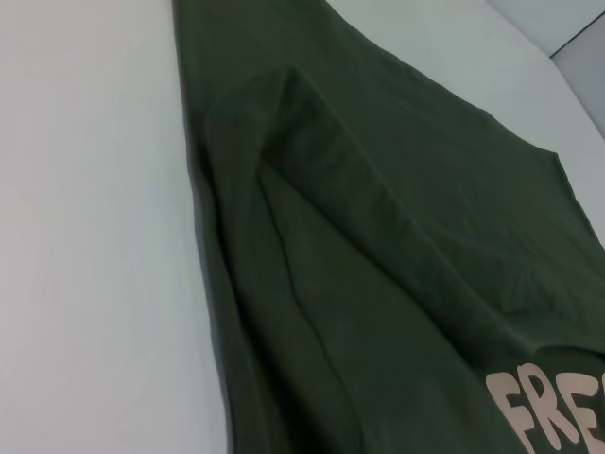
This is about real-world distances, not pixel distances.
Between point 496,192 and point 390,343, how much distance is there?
0.275m

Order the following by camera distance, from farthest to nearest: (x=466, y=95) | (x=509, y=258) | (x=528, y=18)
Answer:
(x=528, y=18), (x=466, y=95), (x=509, y=258)

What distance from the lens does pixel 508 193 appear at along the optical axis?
1.702ft

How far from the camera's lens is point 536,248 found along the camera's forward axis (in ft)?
1.586

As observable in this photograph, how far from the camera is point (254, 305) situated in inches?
9.03

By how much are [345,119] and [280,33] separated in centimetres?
7.5

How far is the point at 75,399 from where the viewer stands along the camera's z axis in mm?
167

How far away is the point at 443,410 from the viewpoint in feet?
0.892

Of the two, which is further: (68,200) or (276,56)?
(276,56)

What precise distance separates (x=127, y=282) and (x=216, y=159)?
8.2 cm

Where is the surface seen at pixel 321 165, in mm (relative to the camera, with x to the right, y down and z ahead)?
(13, -34, 298)

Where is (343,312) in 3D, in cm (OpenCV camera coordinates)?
(2.2, 3.7, 26.1)

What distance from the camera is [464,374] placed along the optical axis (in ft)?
0.995

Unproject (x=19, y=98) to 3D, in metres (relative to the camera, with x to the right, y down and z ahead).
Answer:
(-0.103, -0.049, 0.217)

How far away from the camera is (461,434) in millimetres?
271

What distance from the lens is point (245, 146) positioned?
0.279 metres

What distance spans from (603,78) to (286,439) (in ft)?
3.534

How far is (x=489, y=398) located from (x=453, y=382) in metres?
0.030

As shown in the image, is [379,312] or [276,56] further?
[276,56]

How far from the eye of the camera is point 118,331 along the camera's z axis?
0.189 meters

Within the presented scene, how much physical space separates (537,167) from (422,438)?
0.468m

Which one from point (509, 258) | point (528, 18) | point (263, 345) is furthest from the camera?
point (528, 18)

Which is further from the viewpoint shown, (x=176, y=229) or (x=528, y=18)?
(x=528, y=18)
